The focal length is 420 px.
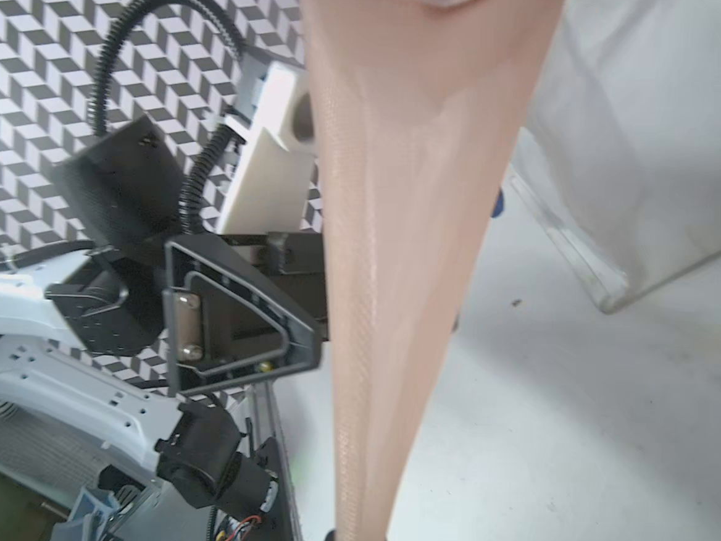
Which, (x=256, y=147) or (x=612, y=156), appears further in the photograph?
(x=612, y=156)

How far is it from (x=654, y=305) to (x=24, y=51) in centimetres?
76.5

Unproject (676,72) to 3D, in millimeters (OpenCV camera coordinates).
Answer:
(195, -113, 287)

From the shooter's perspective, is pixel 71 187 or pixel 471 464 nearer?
pixel 71 187

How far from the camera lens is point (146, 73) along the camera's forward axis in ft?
1.951

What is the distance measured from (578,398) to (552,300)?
0.112 meters

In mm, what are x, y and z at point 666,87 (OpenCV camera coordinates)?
(192, -107, 292)

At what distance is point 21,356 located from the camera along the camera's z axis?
374 mm

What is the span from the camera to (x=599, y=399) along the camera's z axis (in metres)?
0.312

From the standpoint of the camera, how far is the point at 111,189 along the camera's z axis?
0.222 meters

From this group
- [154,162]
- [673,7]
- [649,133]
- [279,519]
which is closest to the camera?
[154,162]

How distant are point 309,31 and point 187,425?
1.389 ft

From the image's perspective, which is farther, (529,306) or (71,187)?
(529,306)

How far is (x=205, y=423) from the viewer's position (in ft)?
1.384

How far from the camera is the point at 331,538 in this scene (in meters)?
0.080

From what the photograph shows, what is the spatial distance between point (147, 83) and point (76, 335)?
0.447 meters

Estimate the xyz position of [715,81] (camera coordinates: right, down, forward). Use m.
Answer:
(0.217, -0.107, 0.285)

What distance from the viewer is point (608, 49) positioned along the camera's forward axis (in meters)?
0.288

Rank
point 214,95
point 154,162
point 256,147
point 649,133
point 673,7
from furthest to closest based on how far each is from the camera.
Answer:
point 214,95 → point 649,133 → point 673,7 → point 154,162 → point 256,147

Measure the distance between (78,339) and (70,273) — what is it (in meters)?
0.044

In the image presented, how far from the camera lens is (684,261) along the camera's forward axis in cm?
33.3

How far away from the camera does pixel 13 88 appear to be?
552mm

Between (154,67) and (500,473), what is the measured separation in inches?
25.18
